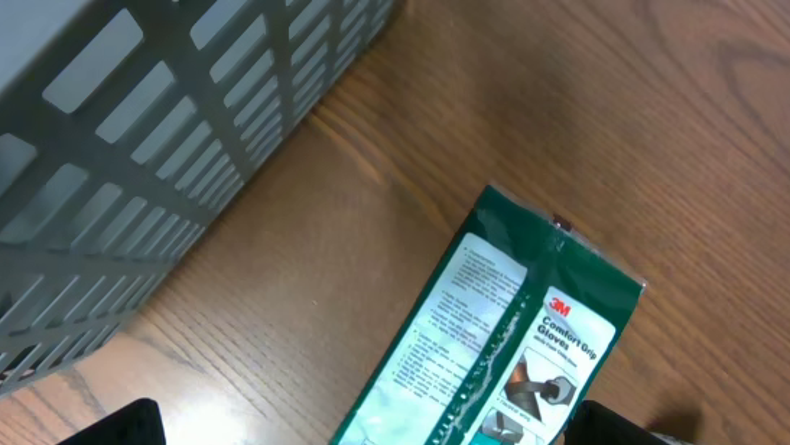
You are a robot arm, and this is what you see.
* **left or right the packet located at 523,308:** Right
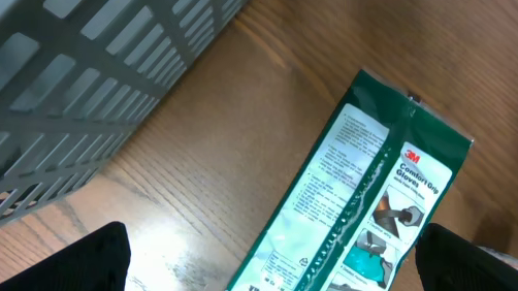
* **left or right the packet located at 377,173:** Right
